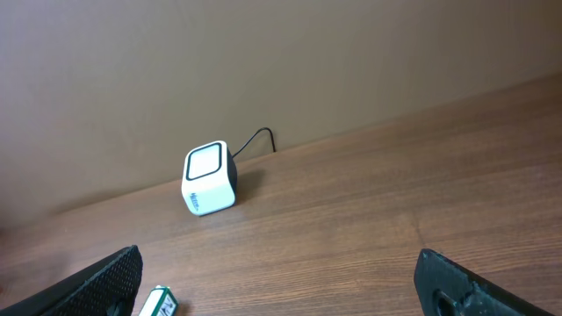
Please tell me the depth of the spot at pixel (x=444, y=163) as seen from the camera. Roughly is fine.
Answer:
Approx. 41 centimetres
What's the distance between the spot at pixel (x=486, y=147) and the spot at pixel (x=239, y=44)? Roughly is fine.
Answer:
Approx. 45 centimetres
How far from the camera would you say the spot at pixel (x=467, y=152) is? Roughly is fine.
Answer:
Approx. 41 centimetres
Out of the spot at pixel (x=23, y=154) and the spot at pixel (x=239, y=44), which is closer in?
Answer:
The spot at pixel (x=239, y=44)
